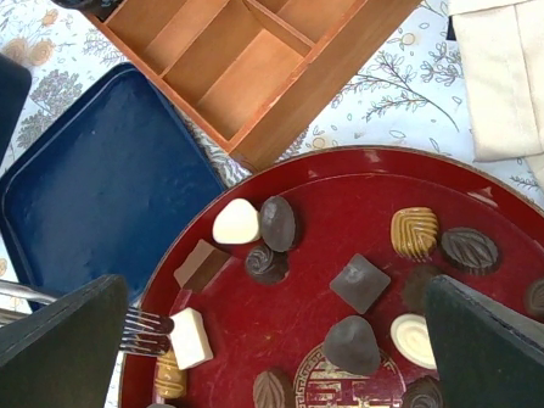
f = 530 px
The way the round red plate located at 346,186 must go, vertically in the frame, to land at the wooden divided box located at 256,45 is up.
Answer: to be horizontally centred in the photo, the blue lid moves right.
The gripper is, relative to the wooden divided box located at 256,45 in this image, on the right.
For the round red plate located at 346,186 to get to the wooden divided box located at 256,45, it must be dragged across the image to the left.
